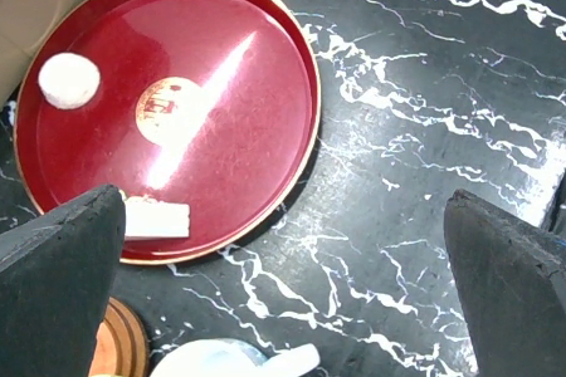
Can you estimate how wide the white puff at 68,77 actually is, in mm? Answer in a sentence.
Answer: Measured across, the white puff at 68,77 comes to 56 mm.
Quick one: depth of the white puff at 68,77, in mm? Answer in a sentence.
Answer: The distance from the camera to the white puff at 68,77 comes out to 533 mm.
